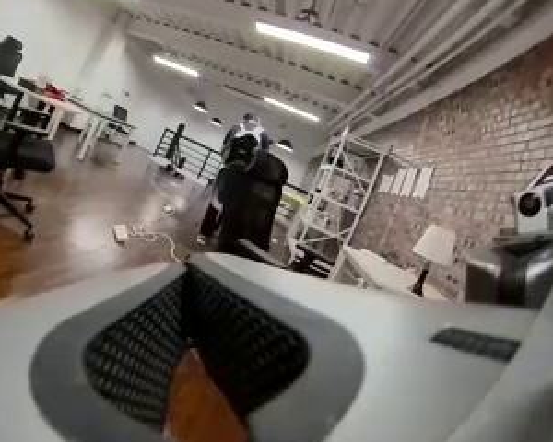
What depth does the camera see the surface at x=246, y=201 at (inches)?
Maybe 58.6 in.

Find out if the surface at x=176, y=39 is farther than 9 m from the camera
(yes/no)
no

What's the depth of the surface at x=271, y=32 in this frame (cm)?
Approximately 234.9 cm.

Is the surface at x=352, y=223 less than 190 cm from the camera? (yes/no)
no

